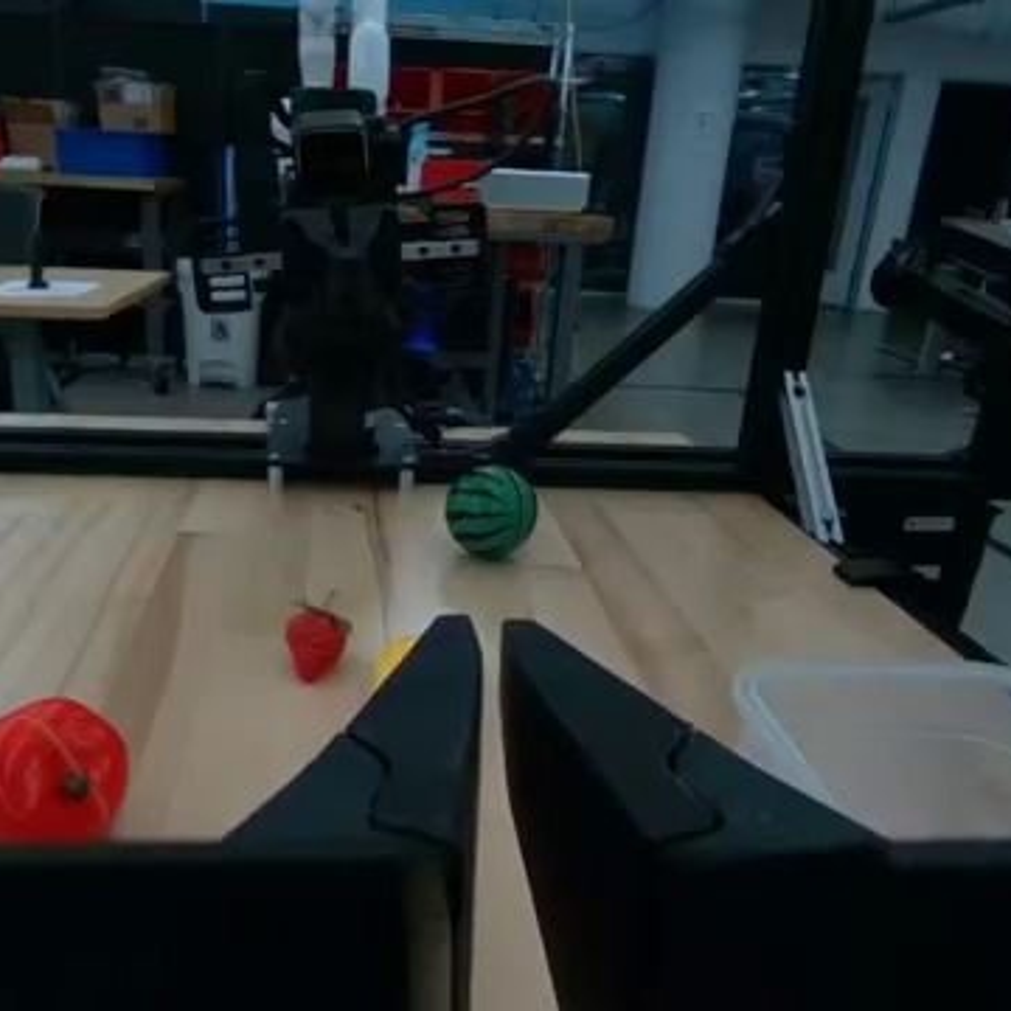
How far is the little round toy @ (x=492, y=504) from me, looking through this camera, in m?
Roughly 0.606 meters.
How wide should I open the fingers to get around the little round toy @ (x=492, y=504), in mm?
Something like 60 millimeters.
